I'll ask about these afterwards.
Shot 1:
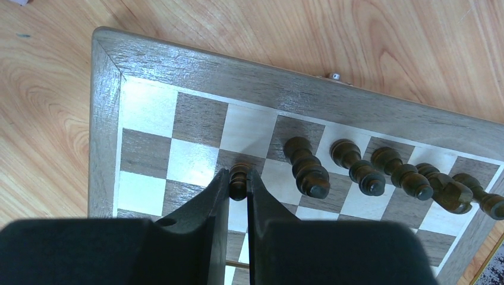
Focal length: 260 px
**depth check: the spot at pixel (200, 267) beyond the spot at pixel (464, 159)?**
No.

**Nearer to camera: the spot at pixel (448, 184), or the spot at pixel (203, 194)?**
The spot at pixel (203, 194).

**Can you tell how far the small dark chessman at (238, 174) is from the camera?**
156 mm.

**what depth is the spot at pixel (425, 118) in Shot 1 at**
158 mm.

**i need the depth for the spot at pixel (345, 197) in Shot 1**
176 mm.

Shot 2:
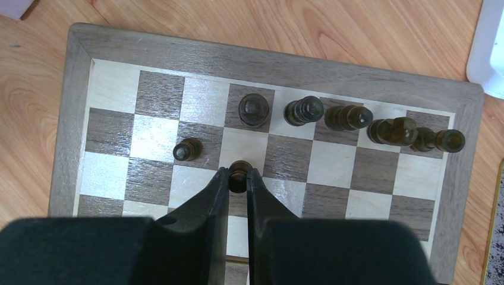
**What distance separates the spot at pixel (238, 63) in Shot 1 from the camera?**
146 mm.

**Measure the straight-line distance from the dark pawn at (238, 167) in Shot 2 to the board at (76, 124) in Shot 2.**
116 mm.

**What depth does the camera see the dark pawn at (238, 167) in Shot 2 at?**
157 mm.

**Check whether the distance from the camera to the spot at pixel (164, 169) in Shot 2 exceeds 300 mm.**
No.

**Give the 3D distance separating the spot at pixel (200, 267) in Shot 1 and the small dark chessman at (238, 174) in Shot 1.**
95 mm.

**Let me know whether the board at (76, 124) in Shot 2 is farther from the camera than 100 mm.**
Yes.

